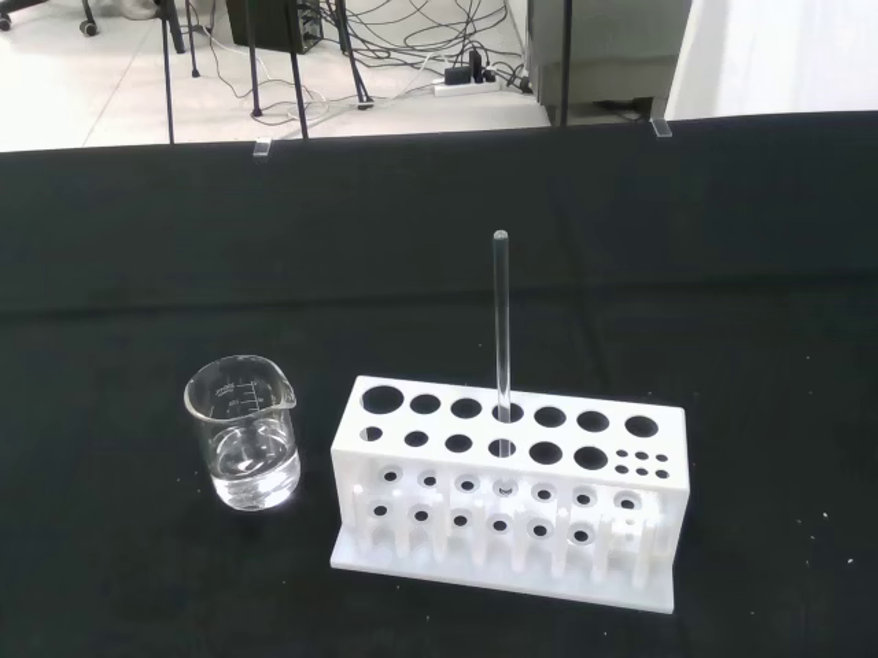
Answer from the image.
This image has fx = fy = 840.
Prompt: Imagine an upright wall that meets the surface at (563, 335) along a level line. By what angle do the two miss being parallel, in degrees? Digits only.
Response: 90

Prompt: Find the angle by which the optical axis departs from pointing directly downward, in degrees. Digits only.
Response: 50

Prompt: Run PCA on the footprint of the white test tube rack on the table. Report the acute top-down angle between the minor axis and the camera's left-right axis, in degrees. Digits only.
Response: 78

